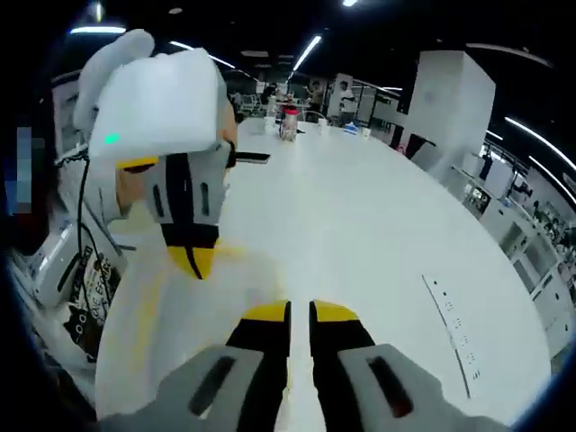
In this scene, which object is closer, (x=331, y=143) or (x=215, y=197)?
(x=215, y=197)

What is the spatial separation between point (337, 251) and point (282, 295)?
0.142 meters

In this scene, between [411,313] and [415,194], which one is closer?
[411,313]

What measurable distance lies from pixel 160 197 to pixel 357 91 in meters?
6.210

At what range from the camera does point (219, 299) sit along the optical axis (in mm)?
234

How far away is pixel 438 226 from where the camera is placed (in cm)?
48.7

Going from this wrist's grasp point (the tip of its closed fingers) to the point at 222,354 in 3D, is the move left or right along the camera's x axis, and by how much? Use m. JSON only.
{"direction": "left", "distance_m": 0.039}

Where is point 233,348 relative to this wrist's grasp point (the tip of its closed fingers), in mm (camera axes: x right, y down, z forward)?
(-37, -5, -69)

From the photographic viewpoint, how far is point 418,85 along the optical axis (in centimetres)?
219.3

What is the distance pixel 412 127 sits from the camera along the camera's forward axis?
8.386ft

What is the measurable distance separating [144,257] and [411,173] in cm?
114.0

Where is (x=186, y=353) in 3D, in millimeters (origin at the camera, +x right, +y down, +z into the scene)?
(-137, 165, 159)

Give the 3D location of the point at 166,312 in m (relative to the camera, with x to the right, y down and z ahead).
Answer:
(-0.184, 0.130, 0.193)

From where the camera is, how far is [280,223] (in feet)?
1.276

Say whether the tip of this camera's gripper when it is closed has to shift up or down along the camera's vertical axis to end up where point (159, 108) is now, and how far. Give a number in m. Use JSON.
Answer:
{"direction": "up", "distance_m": 0.095}

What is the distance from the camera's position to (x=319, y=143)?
0.982 m

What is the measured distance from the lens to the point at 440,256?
0.373m

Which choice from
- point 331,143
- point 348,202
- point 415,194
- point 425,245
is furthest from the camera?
point 331,143

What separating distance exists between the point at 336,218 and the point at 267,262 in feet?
0.666

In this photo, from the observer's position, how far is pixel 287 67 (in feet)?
14.927

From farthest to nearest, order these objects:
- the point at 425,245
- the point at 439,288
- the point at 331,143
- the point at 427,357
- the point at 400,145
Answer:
1. the point at 400,145
2. the point at 331,143
3. the point at 425,245
4. the point at 439,288
5. the point at 427,357

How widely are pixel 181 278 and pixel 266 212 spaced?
22.7cm

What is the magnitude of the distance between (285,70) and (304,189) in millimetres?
6153

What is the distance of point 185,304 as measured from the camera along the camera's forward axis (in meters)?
0.213

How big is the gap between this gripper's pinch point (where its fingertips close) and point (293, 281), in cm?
16.1

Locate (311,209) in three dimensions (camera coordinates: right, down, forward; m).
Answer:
(0.031, -0.024, 0.448)

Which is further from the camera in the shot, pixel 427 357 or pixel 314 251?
pixel 314 251
